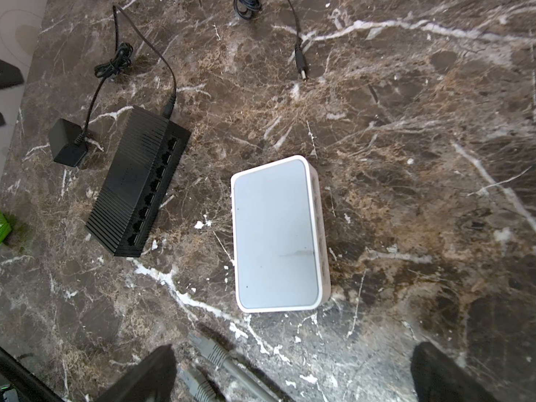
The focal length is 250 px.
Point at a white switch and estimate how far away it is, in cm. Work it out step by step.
Position in the image: (276, 235)
Edges: (274, 161), (284, 311)
Size in the image = √((284 - 274)² + (311 - 161)²) = 150 px
Real size ≈ 10.3 cm
Depth = focal length × real size / size in the image = 250 × 10.3 / 150 = 17.2 cm
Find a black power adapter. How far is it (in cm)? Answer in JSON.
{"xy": [67, 142], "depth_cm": 32.2}
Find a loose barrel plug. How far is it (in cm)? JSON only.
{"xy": [301, 69], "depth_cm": 21.7}
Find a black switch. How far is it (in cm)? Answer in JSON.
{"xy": [138, 186], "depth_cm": 24.7}
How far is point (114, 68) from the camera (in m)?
0.327
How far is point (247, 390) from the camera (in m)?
0.198
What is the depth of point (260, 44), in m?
0.243
